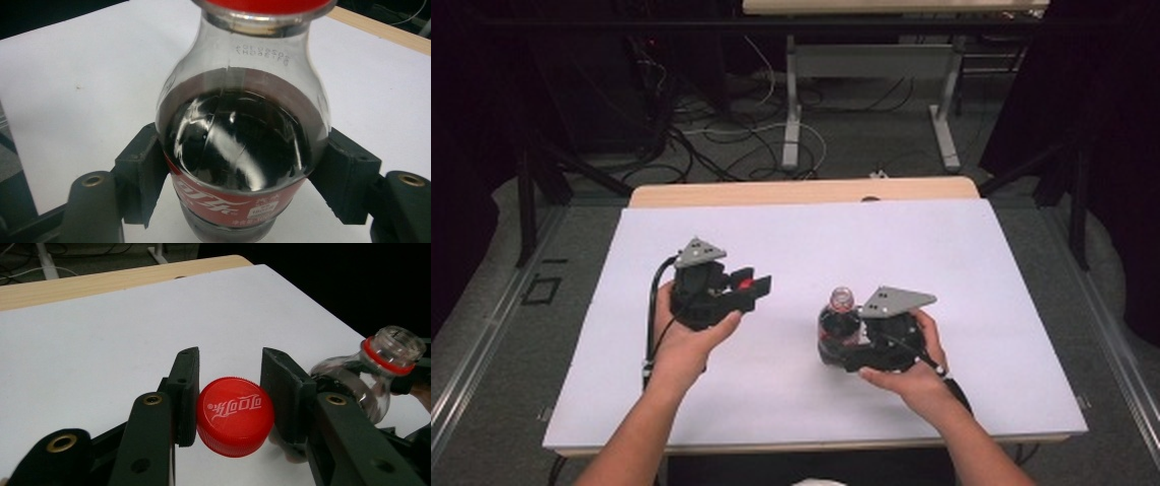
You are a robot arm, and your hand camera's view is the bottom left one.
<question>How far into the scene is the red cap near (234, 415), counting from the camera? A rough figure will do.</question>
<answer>3 inches.</answer>
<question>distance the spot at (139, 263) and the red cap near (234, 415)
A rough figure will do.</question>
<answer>67 inches.</answer>
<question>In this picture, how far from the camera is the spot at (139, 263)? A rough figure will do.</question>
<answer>61 inches.</answer>
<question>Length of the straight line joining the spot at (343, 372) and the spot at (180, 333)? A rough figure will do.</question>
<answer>10 inches.</answer>
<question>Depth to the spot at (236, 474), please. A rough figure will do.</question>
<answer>10 inches.</answer>
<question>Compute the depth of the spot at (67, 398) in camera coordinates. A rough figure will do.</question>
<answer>10 inches.</answer>
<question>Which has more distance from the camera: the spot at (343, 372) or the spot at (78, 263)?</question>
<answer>The spot at (78, 263).</answer>
